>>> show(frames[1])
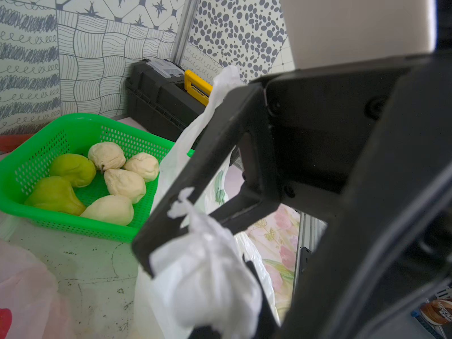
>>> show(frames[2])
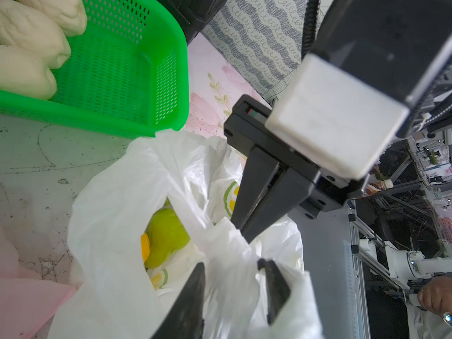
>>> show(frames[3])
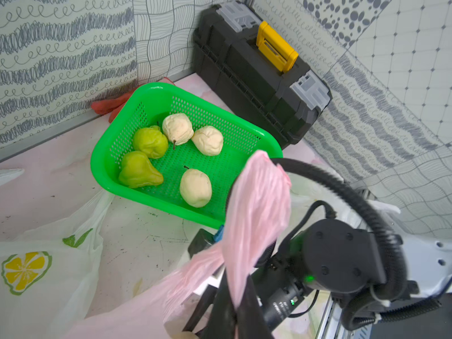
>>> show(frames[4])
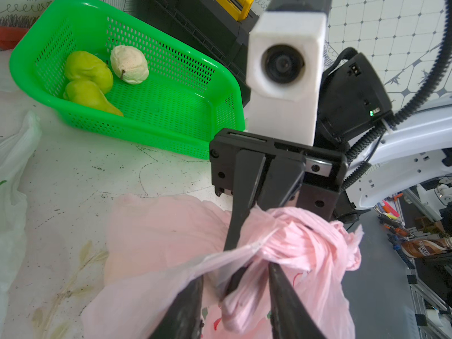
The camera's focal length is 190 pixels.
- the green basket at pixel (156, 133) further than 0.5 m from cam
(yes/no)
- No
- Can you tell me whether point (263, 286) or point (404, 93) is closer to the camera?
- Point (263, 286)
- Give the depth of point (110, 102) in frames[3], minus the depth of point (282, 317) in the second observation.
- 0.402 m
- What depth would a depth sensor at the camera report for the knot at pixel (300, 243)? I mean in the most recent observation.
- Approximately 0.093 m
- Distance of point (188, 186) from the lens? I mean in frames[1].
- Approximately 0.070 m
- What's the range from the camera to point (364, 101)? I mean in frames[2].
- Approximately 0.051 m
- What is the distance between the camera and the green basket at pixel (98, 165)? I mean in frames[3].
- Approximately 0.338 m
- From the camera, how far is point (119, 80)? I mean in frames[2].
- Approximately 0.370 m
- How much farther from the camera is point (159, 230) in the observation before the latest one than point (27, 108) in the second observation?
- 0.211 m
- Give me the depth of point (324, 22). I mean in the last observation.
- Approximately 0.076 m
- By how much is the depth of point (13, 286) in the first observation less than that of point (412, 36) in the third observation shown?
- 0.160 m
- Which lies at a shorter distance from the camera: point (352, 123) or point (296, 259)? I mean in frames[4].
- Point (296, 259)
